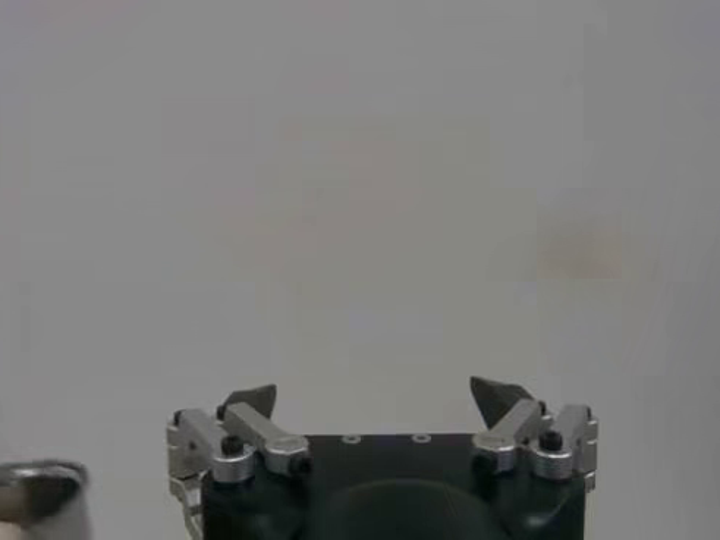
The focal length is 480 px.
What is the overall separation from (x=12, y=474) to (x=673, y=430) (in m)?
0.632

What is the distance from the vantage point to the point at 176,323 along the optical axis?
57.8 centimetres

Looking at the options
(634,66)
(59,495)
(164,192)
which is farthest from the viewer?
(164,192)

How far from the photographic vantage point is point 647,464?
49.5 centimetres

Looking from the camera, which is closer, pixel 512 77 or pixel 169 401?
pixel 512 77

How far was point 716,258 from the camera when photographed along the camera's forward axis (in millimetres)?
469

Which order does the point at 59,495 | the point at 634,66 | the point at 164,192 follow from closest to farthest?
the point at 59,495 → the point at 634,66 → the point at 164,192

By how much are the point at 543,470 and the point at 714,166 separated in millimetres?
455

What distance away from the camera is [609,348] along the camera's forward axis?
49.3 cm

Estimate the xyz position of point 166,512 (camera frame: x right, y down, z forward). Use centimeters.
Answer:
(-24.9, 31.2, 60.8)

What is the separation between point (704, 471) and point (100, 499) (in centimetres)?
71.3

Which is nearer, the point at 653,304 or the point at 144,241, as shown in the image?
the point at 653,304

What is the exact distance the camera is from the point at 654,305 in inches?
19.00

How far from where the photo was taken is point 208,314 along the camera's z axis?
1.869ft

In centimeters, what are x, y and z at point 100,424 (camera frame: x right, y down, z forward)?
(-33.5, 20.0, 61.1)

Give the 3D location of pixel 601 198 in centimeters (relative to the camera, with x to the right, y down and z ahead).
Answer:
(24.0, -7.1, 48.3)

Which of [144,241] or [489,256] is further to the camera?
[144,241]

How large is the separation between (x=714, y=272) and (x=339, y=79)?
1.388 ft

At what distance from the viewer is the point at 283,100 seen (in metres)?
0.533

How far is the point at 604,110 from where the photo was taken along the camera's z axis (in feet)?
1.564

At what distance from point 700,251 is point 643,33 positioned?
0.216 metres

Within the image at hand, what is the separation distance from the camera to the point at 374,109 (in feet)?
1.693

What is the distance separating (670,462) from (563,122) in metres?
0.362
